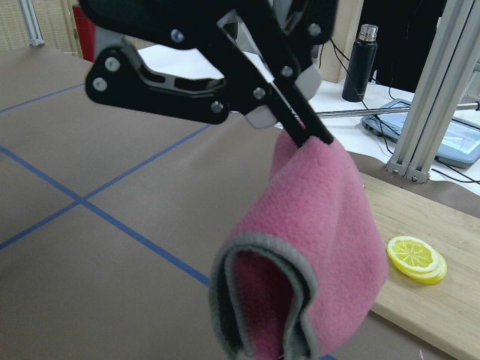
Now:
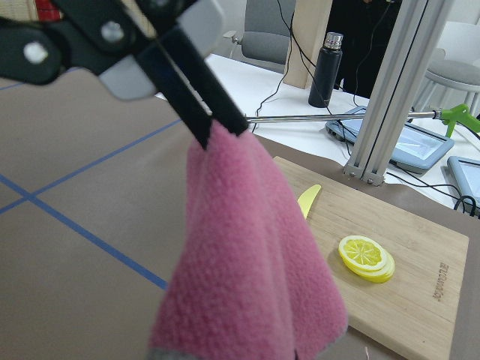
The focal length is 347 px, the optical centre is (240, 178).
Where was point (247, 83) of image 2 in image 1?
hidden
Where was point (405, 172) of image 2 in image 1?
[448, 168]
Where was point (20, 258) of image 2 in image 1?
[77, 259]
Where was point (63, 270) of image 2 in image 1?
[118, 271]
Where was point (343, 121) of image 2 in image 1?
[380, 116]
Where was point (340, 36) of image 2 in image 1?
[375, 28]
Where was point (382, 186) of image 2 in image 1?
[427, 183]
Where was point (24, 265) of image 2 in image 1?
[81, 267]
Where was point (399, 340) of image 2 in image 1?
[455, 344]
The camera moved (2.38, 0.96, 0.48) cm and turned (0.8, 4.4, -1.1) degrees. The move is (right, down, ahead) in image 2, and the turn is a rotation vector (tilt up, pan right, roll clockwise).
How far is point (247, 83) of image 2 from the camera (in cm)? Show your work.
Same point in image 1: hidden, so can't triangulate
Estimated depth ≈ 128.0 cm
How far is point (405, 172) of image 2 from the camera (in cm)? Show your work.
Same point in image 1: (448, 168)
Lens distortion: small
With the camera's turn undone = (448, 168) rotated by (-0.8, -4.4, 1.1) degrees = (413, 177)
Parallax in x = 413 − 405 = 8 px, too small to triangulate
Estimated depth ≈ 86.9 cm
